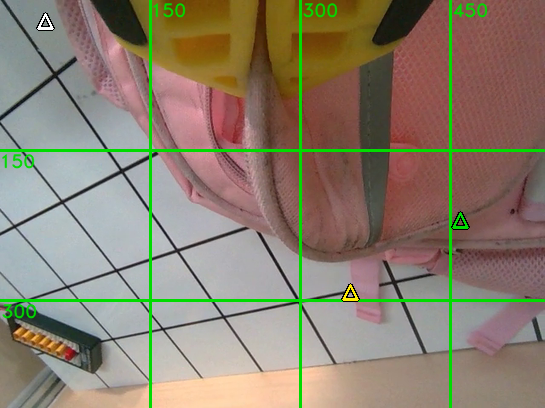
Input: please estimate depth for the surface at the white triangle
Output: around 27.6 cm
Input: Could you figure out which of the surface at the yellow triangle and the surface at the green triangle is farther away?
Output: the surface at the yellow triangle
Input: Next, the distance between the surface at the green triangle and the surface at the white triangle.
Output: around 36.1 cm
